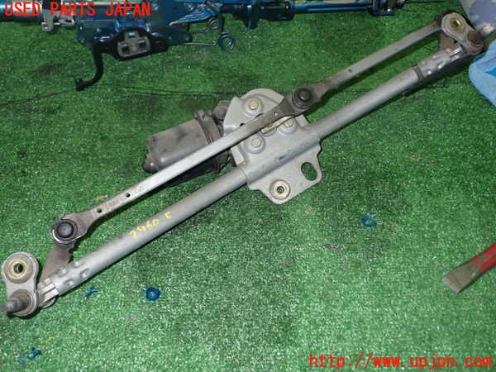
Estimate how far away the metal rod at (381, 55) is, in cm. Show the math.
Opposite edges: (327, 85), (438, 25)
Physical size ≈ 17.6 cm
Size in pixels = √((438 - 327)² + (85 - 25)²) = 126 px
Focal length ≈ 460 px
Distance from the camera = focal length · physical size / size in pixels = 460 · 17.6 / 126 = 64.3 cm
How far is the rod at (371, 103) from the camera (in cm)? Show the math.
Opposite edges: (312, 132), (419, 73)
Physical size ≈ 16.6 cm
Size in pixels = √((419 - 312)² + (132 - 73)²) = 122 px
Distance from the camera = focal length · physical size / size in pixels = 460 · 16.6 / 122 = 62.6 cm
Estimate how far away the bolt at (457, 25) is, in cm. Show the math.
Opposite edges: (449, 23), (465, 23)
Physical size ≈ 2.4 cm
Size in pixels = 465 - 449 = 16 px
Distance from the camera = focal length · physical size / size in pixels = 460 · 2.4 / 16 = 69.0 cm
